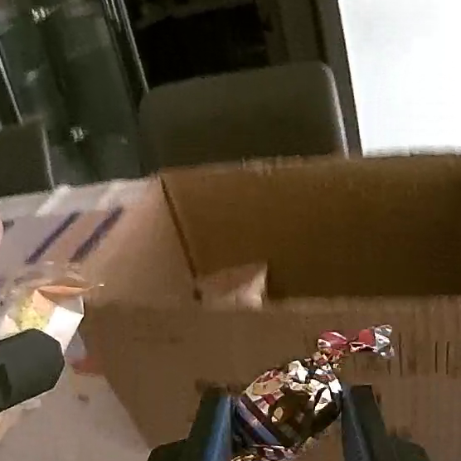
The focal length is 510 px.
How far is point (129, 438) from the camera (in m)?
0.359
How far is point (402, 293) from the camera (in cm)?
37.9
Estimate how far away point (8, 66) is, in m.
1.732
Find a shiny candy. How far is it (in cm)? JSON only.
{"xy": [291, 398], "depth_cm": 11.1}
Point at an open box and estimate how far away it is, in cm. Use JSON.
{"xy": [411, 356], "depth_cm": 21.9}
